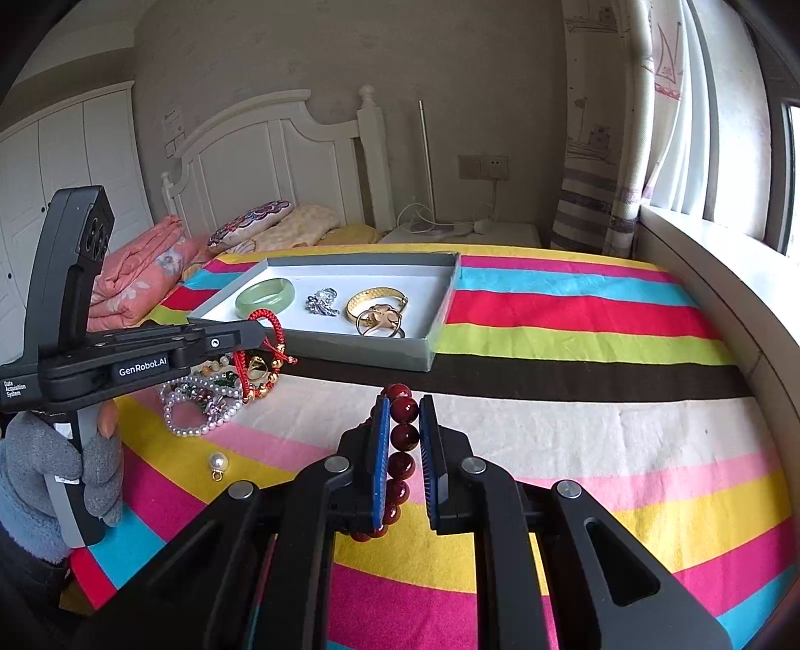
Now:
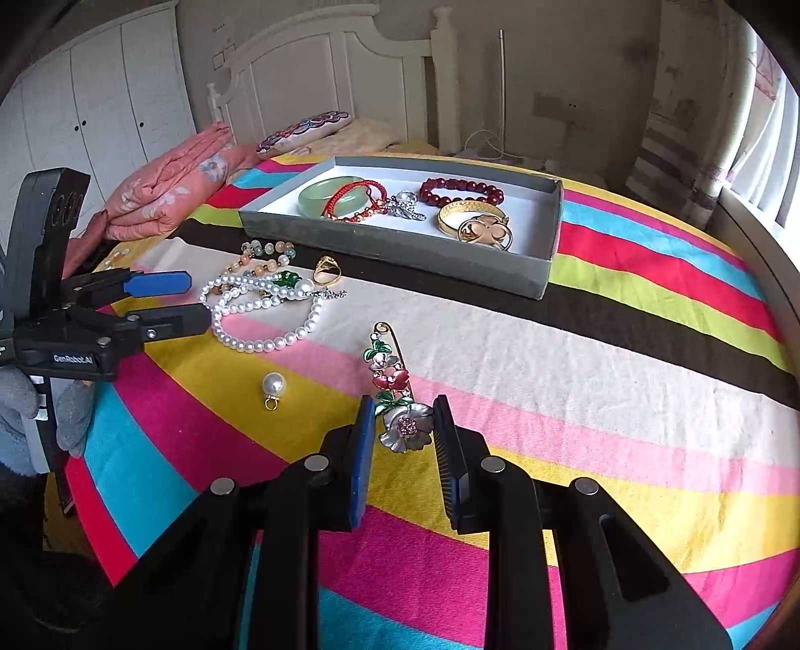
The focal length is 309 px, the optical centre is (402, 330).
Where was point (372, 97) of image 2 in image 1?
[310, 183]
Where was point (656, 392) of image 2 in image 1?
[544, 431]
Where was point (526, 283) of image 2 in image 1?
[411, 360]
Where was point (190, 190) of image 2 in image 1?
[149, 284]
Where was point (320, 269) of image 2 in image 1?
[252, 367]
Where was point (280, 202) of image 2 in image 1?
[220, 307]
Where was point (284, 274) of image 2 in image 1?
[225, 374]
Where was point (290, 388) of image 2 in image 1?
[230, 464]
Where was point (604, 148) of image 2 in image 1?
[530, 198]
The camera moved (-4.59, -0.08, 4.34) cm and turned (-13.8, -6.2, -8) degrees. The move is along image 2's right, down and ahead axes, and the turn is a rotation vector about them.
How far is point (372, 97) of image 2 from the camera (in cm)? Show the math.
In image 1: (310, 183)
Lens distortion: too large to triangulate
Estimated depth ≈ 94.5 cm
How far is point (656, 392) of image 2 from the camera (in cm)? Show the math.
In image 1: (544, 431)
Lens distortion: too large to triangulate
Estimated depth ≈ 13.2 cm
